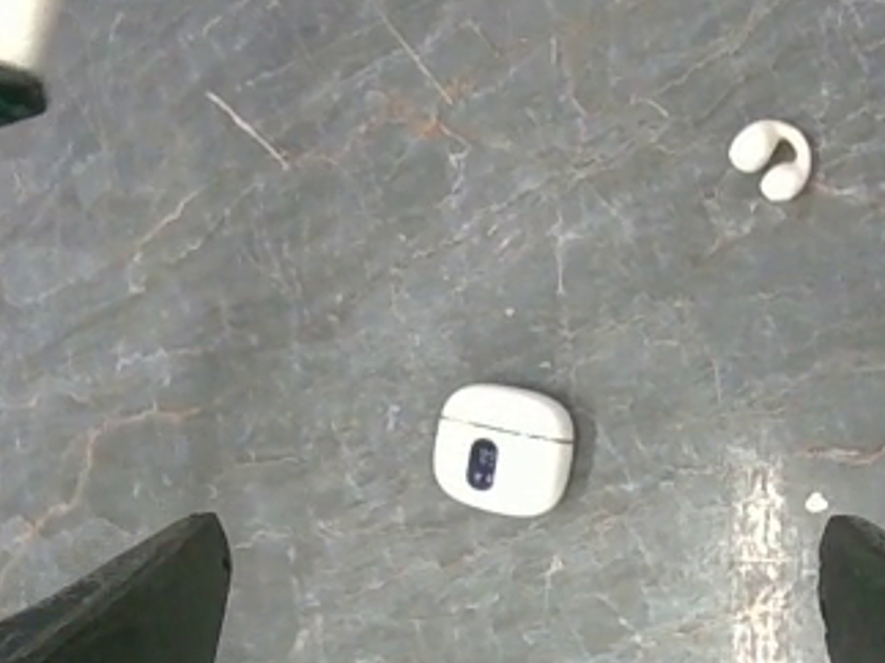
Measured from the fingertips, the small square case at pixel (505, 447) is 0.23 m away.
